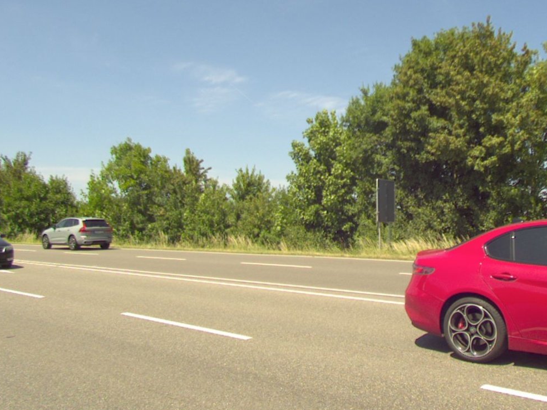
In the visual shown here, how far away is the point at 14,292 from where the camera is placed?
12057 millimetres

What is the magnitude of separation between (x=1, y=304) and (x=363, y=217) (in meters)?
17.7

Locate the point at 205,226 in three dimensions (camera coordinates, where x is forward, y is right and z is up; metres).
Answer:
(33.41, -3.96, -1.21)

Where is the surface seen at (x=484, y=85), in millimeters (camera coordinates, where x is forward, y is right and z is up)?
(19586, 7650, 4181)

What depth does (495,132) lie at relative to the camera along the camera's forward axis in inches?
845

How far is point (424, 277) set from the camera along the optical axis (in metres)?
5.85

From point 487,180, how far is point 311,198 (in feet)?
29.2

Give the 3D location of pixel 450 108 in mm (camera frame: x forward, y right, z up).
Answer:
(20812, 6784, 3604)

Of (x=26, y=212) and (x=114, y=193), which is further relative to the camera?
(x=26, y=212)

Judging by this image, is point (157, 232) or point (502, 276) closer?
point (502, 276)

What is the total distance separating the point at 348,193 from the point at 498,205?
804cm

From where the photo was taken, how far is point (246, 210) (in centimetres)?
3097

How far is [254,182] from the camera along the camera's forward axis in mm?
34286

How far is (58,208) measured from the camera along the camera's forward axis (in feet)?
160

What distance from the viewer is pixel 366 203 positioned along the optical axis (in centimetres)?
2542

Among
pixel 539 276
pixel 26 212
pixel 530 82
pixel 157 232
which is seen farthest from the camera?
pixel 26 212

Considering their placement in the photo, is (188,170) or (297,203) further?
(188,170)

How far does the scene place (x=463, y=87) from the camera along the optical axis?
20397mm

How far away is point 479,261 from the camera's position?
553 cm

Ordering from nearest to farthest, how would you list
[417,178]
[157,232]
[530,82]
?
1. [530,82]
2. [417,178]
3. [157,232]

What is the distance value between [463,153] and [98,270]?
13.2 metres

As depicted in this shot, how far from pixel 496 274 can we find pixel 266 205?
90.8ft

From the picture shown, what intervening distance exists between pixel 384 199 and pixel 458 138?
441 cm
